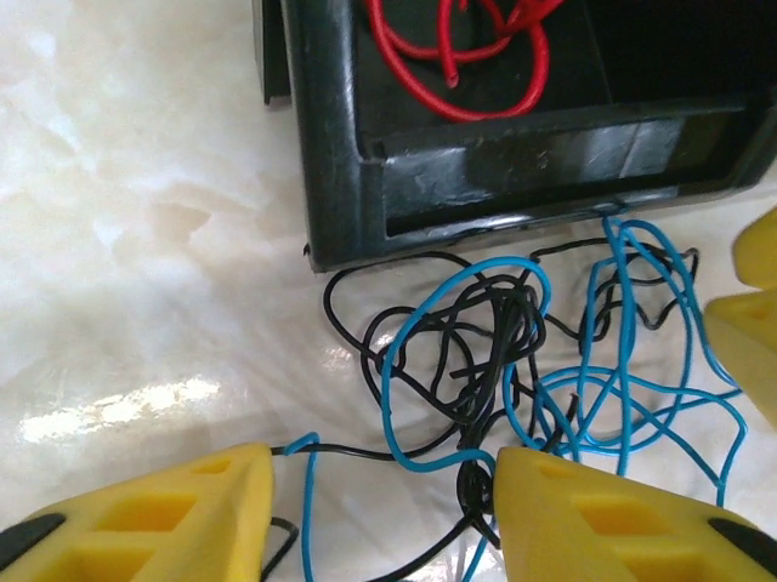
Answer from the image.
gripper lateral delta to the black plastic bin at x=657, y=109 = Right: 6.0 cm.
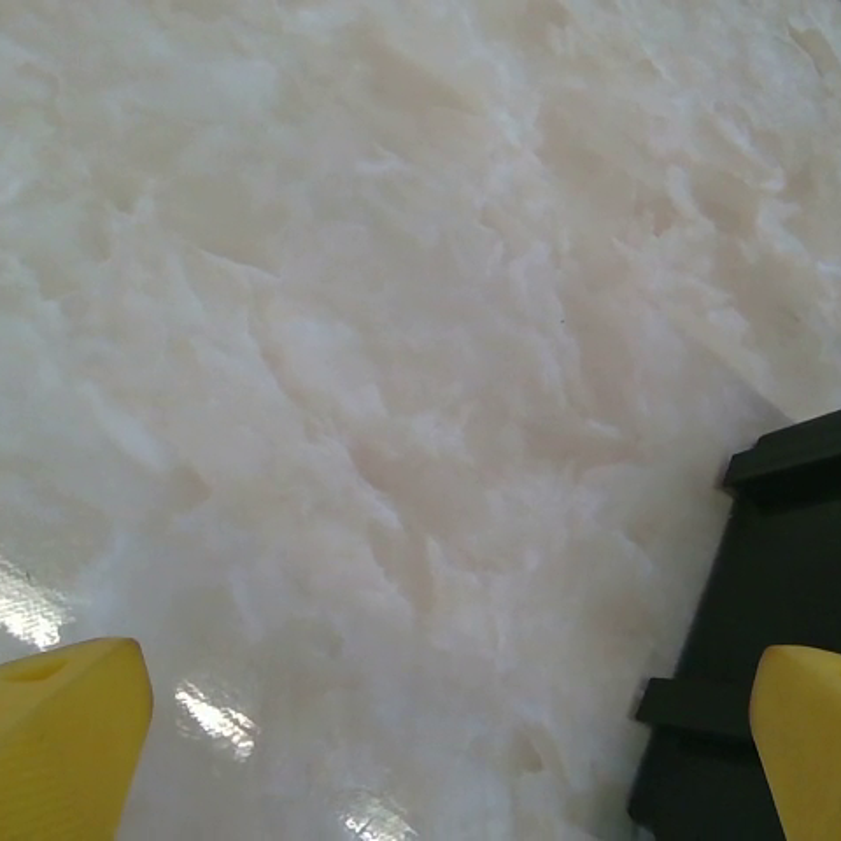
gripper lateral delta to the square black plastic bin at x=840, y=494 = Right: 11.8 cm.
